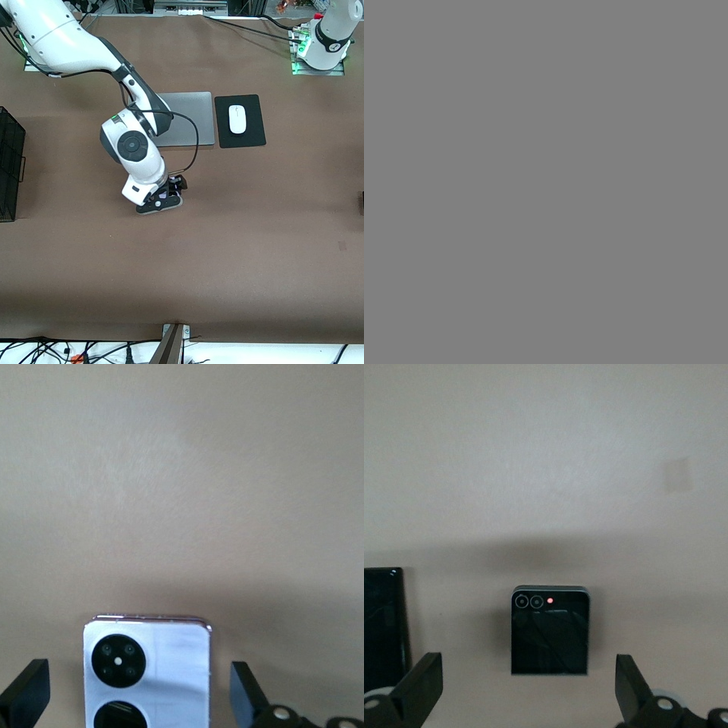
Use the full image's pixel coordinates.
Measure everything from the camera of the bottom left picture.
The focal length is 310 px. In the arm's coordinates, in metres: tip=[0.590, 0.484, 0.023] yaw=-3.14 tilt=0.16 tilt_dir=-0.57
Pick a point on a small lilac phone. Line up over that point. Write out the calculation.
Small lilac phone: pixel (147, 682)
Spot straight below the gripper: (146, 661)
Gap right in the picture ≈ 0.001 m
Gap up in the picture ≈ -0.012 m
Picture right, in the arm's axes = (cos(yaw), sin(yaw)) = (cos(-3.14), sin(-3.14)) = (-1.000, -0.002)
Picture up, in the arm's axes = (-sin(yaw), cos(yaw)) = (0.002, -1.000)
Move = gap right · picture right + gap up · picture up = 0.001 · (-1.000, -0.002) + (-0.012) · (0.002, -1.000) = (-0.001, 0.012) m
Goal = tip + move = (0.590, 0.484) + (-0.001, 0.012) = (0.589, 0.496) m
Length of the move = √((-0.001)² + 0.012²) = 0.012 m
Lined up to begin with (within 0.02 m)? 0.012 < 0.02, so yes
